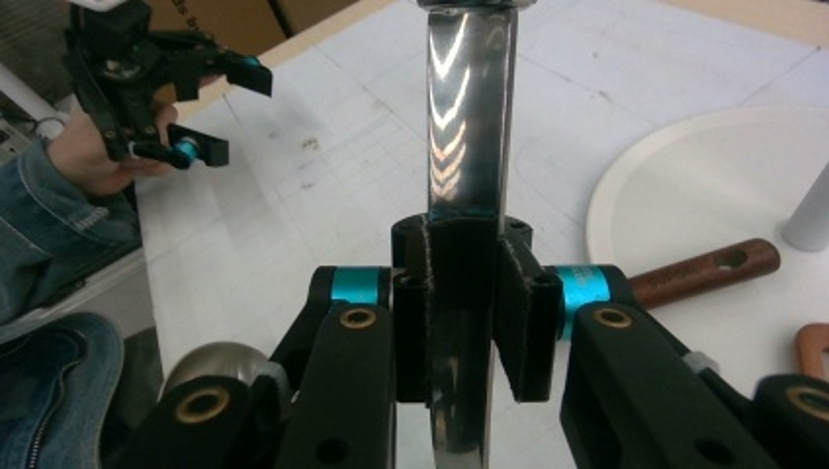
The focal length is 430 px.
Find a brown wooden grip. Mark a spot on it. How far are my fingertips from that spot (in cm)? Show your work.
Where the fingertips would meet: pixel (448, 258), depth ≈ 11.2 cm
Brown wooden grip: pixel (743, 260), depth ≈ 19.3 cm
Ahead = object depth − fingertip depth = 19.3 − 11.2 = 8.1 cm
Right of the fingertips ≈ 14.2 cm
Down from the fingertips ≈ 0.6 cm
Distance = √(ahead² + right² + down²) = √(8.1² + 14.2² + 0.6²) = 16.4 cm
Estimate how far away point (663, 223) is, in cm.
23.8
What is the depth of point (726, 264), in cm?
19.6
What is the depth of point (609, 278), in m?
0.08
